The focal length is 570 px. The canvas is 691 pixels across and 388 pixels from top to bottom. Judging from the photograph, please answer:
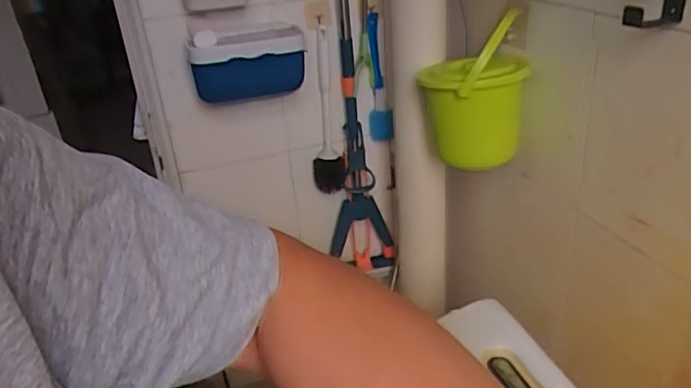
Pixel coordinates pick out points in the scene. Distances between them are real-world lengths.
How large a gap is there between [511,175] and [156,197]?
0.897m

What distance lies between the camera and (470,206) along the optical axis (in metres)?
1.216

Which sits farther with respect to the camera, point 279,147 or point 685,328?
point 279,147

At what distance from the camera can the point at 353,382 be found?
28.4cm

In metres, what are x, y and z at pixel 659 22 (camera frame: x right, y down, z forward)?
(0.390, -0.212, 0.708)

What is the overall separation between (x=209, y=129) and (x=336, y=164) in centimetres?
30.0

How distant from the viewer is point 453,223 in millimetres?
1281

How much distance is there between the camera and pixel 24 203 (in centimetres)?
24.8

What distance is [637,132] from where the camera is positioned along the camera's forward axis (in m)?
0.827

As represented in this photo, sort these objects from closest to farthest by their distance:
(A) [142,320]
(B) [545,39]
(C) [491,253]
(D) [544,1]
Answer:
(A) [142,320] → (D) [544,1] → (B) [545,39] → (C) [491,253]

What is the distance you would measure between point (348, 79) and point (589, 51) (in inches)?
22.37

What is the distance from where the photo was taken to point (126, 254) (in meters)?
0.276

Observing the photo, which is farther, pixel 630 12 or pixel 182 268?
pixel 630 12

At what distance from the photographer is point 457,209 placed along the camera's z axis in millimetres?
1256

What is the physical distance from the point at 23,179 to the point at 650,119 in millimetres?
792

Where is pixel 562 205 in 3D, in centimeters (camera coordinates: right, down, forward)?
(39.2, 2.0, 103.1)

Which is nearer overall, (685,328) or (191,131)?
(685,328)

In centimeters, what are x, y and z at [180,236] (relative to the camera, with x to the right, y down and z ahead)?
(-8.9, 2.3, 30.8)

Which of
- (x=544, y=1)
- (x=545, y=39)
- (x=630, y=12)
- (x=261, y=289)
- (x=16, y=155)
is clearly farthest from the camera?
(x=545, y=39)

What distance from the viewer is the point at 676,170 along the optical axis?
0.792 meters

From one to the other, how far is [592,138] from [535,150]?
0.139 metres

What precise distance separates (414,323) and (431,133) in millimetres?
894

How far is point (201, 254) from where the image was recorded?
0.309 m
